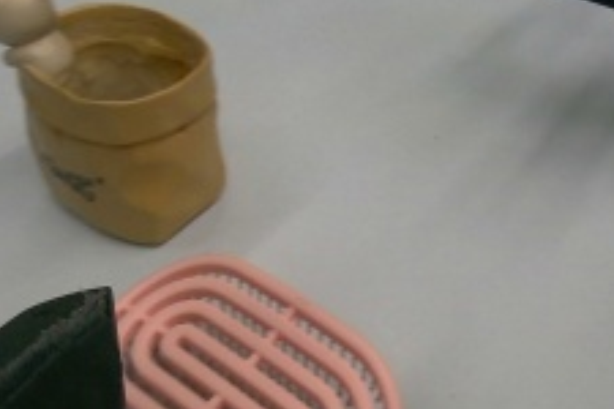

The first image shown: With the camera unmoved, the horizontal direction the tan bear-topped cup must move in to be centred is right.
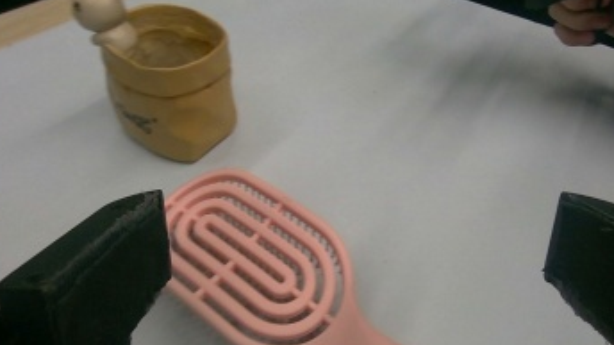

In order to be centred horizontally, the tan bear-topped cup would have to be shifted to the right.
